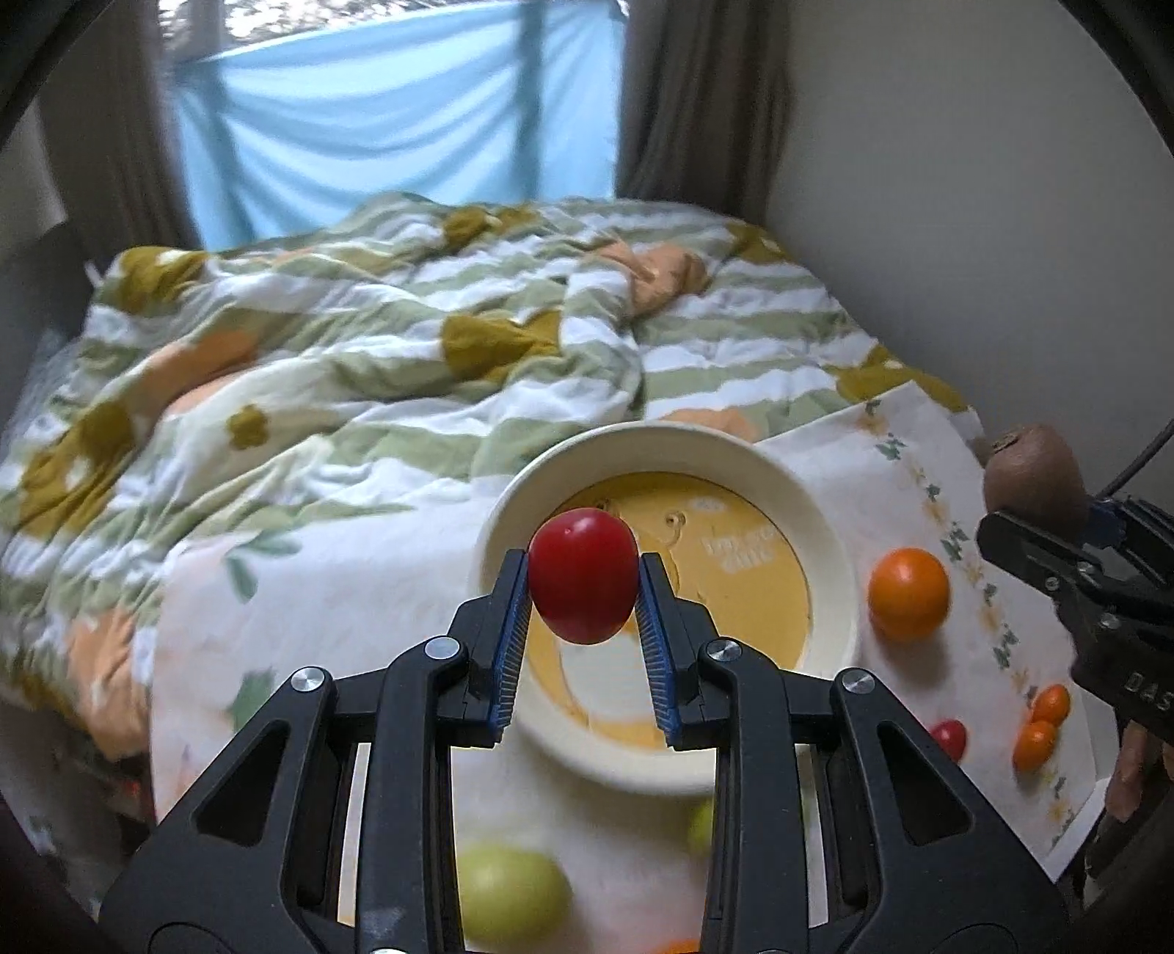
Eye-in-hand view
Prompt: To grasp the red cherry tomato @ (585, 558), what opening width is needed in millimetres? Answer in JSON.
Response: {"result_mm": 26}

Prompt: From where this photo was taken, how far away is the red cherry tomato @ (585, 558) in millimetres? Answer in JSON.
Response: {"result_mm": 102}

